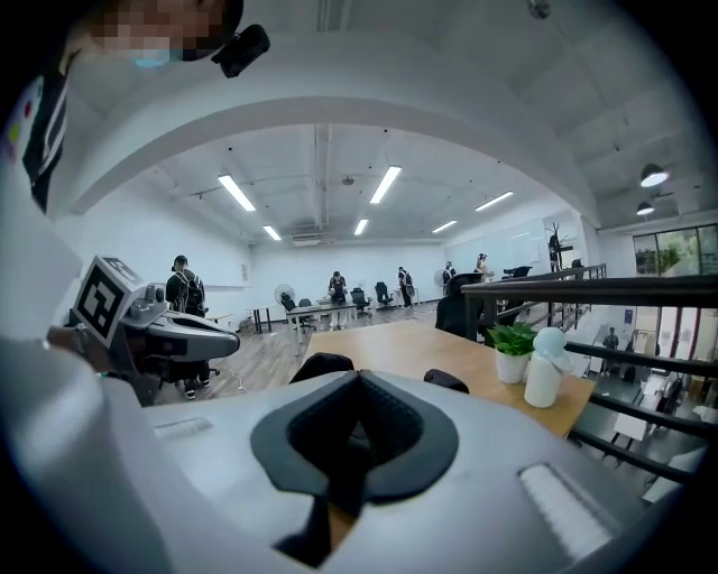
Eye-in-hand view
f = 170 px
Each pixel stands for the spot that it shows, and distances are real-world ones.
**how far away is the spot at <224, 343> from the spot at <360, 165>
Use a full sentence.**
The distance from the spot at <360, 165> to the spot at <224, 343> is 4.07 m.

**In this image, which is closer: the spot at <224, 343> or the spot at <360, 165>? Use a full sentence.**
When the spot at <224, 343> and the spot at <360, 165> are compared by distance to the camera, the closer is the spot at <224, 343>.

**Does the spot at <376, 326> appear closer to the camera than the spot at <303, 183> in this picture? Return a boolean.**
True

